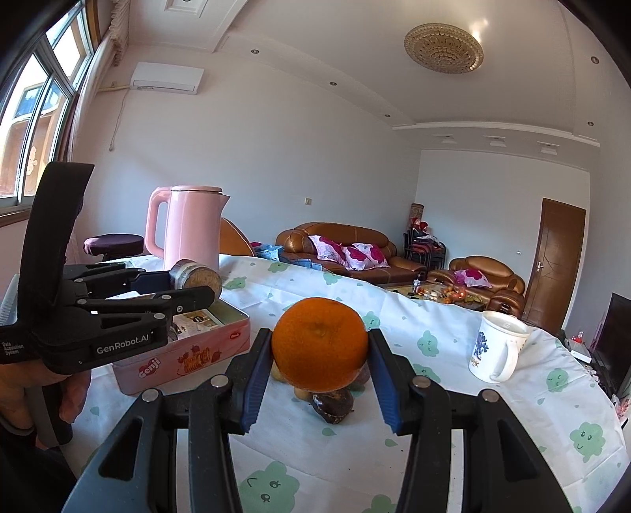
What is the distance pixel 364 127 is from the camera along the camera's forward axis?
333.5cm

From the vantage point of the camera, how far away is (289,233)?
9.456 feet

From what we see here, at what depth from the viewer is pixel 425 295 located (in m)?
1.891

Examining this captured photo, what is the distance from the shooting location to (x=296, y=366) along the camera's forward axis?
9.7 cm

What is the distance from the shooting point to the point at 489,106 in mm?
2054

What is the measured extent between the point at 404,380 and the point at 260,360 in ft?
0.179

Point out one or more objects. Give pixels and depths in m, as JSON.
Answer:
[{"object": "cane", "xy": [196, 278], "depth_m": 0.174}, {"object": "tin", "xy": [189, 361], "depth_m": 0.239}]

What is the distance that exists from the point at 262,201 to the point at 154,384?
2.763m

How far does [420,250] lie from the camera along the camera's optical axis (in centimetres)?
385.9

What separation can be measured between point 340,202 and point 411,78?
2079mm

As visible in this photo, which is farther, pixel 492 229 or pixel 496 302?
pixel 492 229

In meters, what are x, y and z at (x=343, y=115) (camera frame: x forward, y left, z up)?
(3.049, -0.370, 2.324)

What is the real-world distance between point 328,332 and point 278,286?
447 mm

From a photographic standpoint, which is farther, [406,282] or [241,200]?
[406,282]

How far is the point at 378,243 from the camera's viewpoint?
362.1cm

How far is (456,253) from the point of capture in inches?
152.70

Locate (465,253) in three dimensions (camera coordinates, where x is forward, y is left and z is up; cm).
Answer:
(373.0, -261.3, 33.3)

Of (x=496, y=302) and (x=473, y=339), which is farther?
(x=496, y=302)
